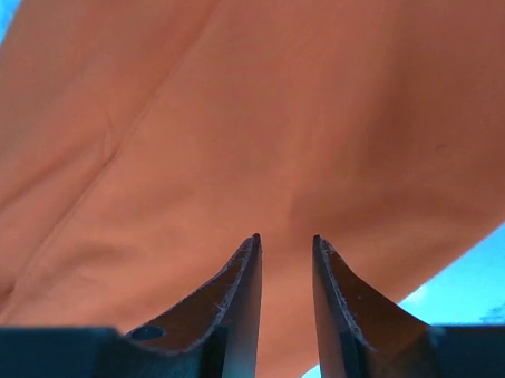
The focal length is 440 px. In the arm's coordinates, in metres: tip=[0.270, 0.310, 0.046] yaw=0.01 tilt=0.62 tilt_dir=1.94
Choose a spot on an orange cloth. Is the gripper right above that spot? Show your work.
Orange cloth: pixel (372, 85)
Going straight down, the gripper lands at: (304, 217)
Gap right in the picture ≈ 0.025 m
Gap up in the picture ≈ 0.053 m
Picture right, in the arm's axes = (cos(yaw), sin(yaw)) = (cos(0.01), sin(0.01)) = (1.000, 0.010)
Picture up, in the arm's axes = (-sin(yaw), cos(yaw)) = (-0.010, 1.000)
Move = gap right × picture right + gap up × picture up = 0.025 × (1.000, 0.010) + 0.053 × (-0.010, 1.000) = (0.024, 0.053) m
Target = tip + move = (0.270, 0.310) + (0.024, 0.053) = (0.294, 0.363) m
Distance to move = √(0.024² + 0.053²) = 0.058 m
Lined up (within 0.02 m)? 0.058 ≥ 0.02, so no
